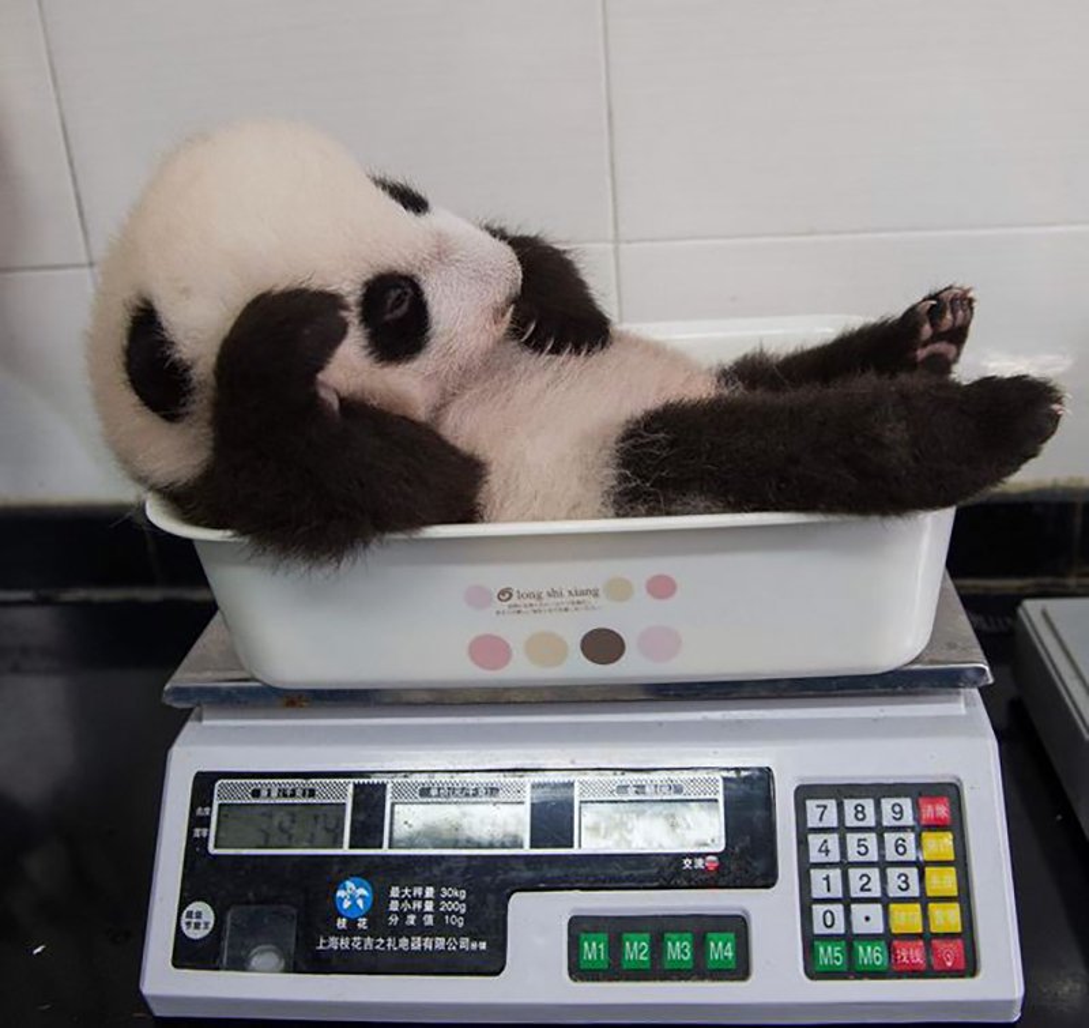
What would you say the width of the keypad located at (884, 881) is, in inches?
Maybe 2.6in.
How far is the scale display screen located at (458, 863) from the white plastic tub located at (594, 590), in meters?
Just about 0.126m.
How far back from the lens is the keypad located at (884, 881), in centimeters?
Depth: 76.1cm.
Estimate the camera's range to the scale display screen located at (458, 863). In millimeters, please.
The camera is 779mm from the scale display screen located at (458, 863).
